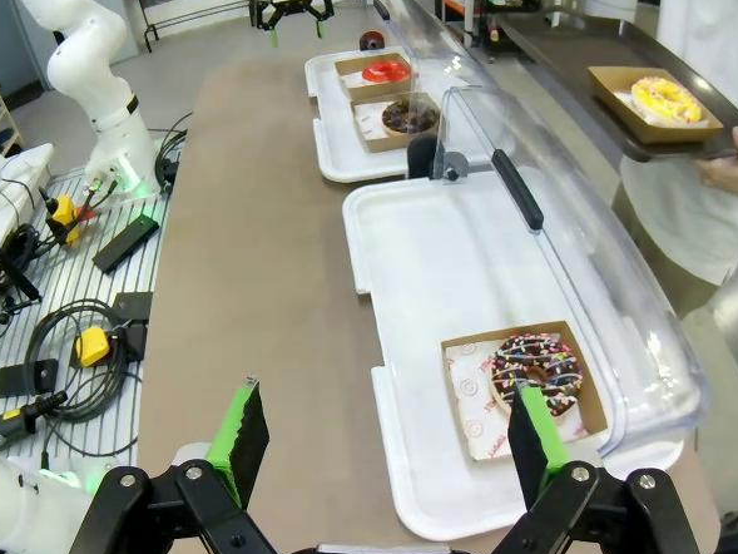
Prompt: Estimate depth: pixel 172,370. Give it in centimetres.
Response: about 49.3 cm

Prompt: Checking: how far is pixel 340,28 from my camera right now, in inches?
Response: about 127.5 in

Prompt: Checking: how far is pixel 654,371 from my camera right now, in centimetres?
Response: about 26.6 cm

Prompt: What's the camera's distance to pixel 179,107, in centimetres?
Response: about 263.3 cm

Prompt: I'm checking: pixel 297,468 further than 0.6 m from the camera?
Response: no

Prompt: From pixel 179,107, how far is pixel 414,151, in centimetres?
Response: about 255.1 cm

